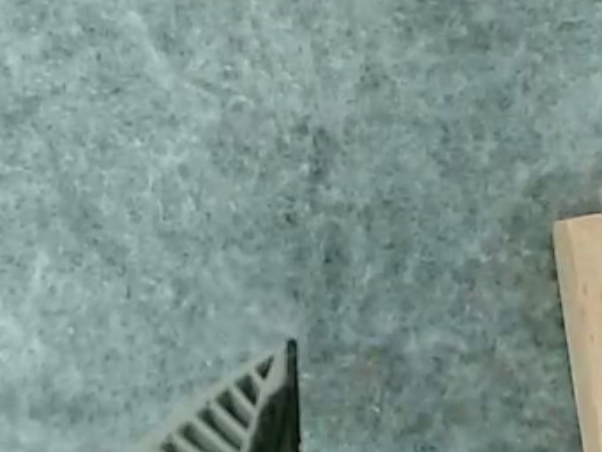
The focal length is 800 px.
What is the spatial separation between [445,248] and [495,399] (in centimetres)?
3.5

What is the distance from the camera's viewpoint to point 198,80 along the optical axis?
168 millimetres

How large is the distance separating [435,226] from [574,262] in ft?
0.100

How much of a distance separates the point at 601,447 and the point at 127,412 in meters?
0.097

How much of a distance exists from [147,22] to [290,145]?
0.038m

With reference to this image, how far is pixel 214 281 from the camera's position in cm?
16.4

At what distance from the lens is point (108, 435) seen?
0.520ft

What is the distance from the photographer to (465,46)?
17.5 cm

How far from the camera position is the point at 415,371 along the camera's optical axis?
16.6 cm

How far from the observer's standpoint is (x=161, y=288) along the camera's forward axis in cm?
16.2

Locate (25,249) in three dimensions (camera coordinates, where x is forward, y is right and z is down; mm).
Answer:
(160, -53, 5)

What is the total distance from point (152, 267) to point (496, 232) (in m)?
0.073

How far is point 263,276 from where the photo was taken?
0.165 metres

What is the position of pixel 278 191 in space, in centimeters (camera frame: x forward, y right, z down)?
(16.7, -0.5, -0.7)

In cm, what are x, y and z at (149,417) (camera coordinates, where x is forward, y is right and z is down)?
(16.0, -3.0, 3.8)

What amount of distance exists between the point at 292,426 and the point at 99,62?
0.286ft

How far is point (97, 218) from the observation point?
0.163m

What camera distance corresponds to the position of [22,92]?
0.539 feet
